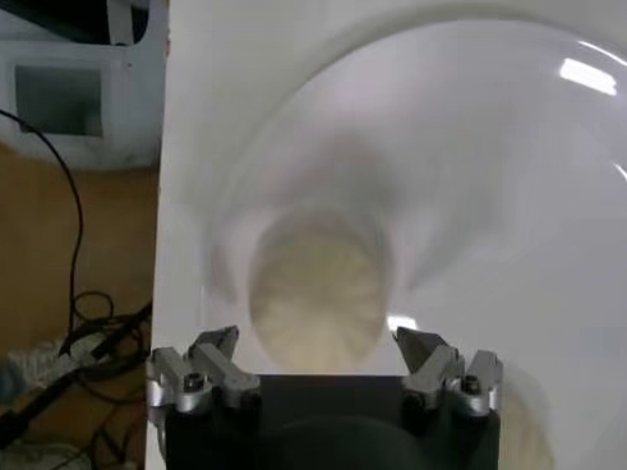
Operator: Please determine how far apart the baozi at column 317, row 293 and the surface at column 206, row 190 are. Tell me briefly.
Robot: About 10.3 centimeters apart.
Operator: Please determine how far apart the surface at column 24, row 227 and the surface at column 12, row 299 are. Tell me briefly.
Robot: About 18.9 centimeters apart.
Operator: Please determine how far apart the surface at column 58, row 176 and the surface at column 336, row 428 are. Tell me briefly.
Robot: About 112.2 centimeters apart.
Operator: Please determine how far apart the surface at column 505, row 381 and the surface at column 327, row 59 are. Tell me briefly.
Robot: About 23.3 centimeters apart.
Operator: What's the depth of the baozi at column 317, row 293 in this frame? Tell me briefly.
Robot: Maybe 22.5 centimeters.
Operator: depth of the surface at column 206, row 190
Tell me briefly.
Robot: Maybe 26.8 centimeters.
